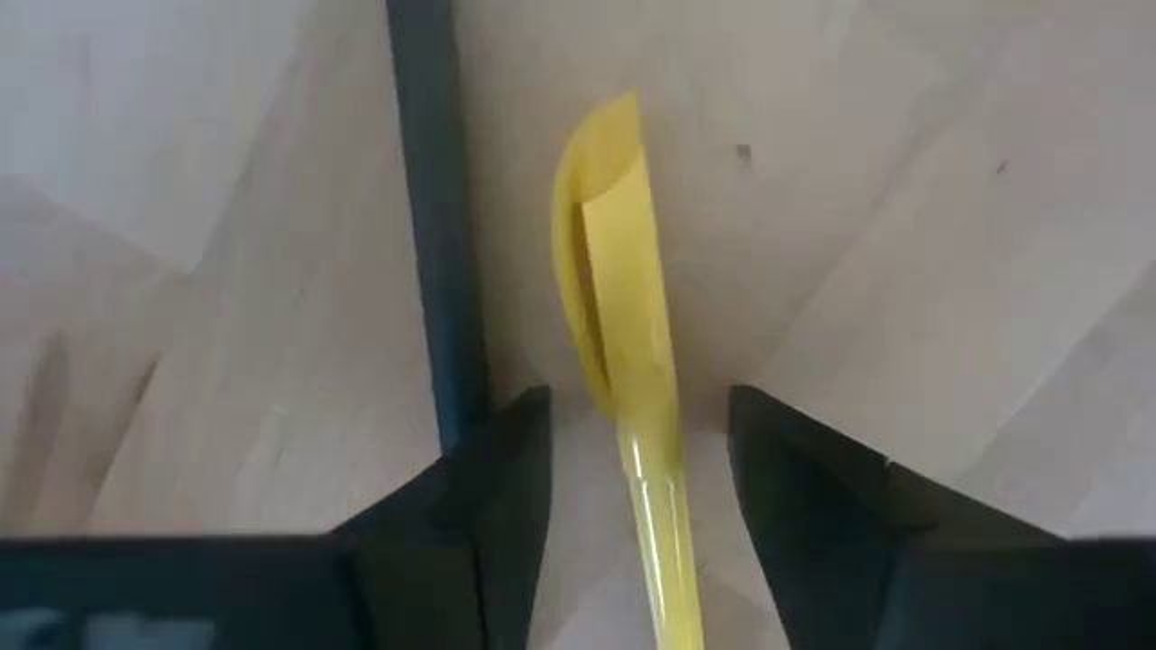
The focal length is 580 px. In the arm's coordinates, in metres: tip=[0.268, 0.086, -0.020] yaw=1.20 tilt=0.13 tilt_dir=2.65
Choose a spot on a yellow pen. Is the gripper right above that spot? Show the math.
Yellow pen: at (624, 325)
Going straight down, the gripper lands at: (633, 420)
Gap right in the picture ≈ -0.004 m
Gap up in the picture ≈ 0.020 m
Picture right, in the arm's axes = (cos(yaw), sin(yaw)) = (cos(1.20), sin(1.20)) = (0.362, 0.932)
Picture up, in the arm's axes = (-sin(yaw), cos(yaw)) = (-0.932, 0.362)
Move = gap right × picture right + gap up × picture up = -0.004 × (0.362, 0.932) + 0.020 × (-0.932, 0.362) = (-0.020, 0.004) m
Target = tip + move = (0.268, 0.086) + (-0.020, 0.004) = (0.248, 0.090) m
Length of the move = √((-0.020)² + 0.004²) = 0.02040 m
Lined up (within 0.02 m)? 0.02040 ≥ 0.02, so no
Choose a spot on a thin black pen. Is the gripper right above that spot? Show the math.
Thin black pen: at (436, 217)
Going straight down, the gripper lands at: (633, 420)
Gap right in the picture ≈ -0.033 m
Gap up in the picture ≈ 0.038 m
Picture right, in the arm's axes = (cos(yaw), sin(yaw)) = (cos(1.20), sin(1.20)) = (0.362, 0.932)
Picture up, in the arm's axes = (-sin(yaw), cos(yaw)) = (-0.932, 0.362)
Move = gap right × picture right + gap up × picture up = -0.033 × (0.362, 0.932) + 0.038 × (-0.932, 0.362) = (-0.047, -0.017) m
Target = tip + move = (0.268, 0.086) + (-0.047, -0.017) = (0.221, 0.069) m
Length of the move = √((-0.047)² + (-0.017)²) = 0.050 m
Lined up (within 0.02 m)? 0.050 ≥ 0.02, so no
